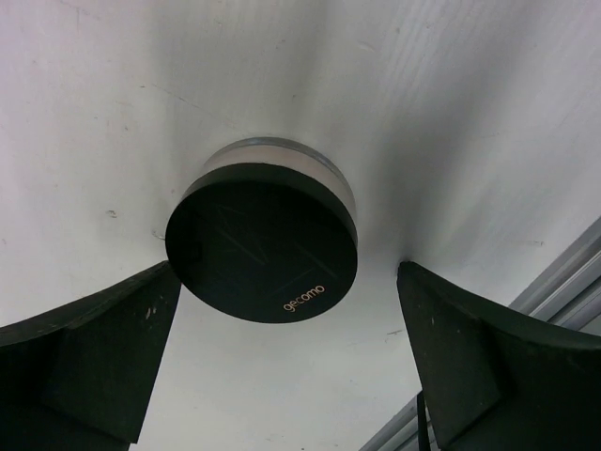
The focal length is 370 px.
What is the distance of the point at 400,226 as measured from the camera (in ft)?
0.450

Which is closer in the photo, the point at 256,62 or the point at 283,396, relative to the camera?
the point at 256,62

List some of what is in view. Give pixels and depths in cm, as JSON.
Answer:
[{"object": "round black compact", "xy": [263, 242], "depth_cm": 11.5}]

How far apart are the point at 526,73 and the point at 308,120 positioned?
6.3 centimetres

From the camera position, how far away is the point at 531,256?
0.140 meters

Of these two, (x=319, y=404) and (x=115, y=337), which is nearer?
(x=115, y=337)

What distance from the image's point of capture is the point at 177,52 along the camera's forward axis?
0.107m

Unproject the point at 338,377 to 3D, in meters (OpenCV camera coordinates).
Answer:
(0.019, 0.081, 0.201)

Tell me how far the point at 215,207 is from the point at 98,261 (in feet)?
0.292

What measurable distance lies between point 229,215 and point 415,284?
0.227 ft

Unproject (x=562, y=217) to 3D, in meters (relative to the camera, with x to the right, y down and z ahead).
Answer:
(0.091, -0.005, 0.128)

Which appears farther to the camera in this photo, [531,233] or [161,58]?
[531,233]

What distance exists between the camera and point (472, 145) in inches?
4.55

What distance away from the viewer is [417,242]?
0.141 m

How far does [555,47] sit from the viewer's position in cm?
9.7

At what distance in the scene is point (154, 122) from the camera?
4.78 inches

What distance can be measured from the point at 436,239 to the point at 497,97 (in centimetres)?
5.4

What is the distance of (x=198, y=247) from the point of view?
0.118 meters
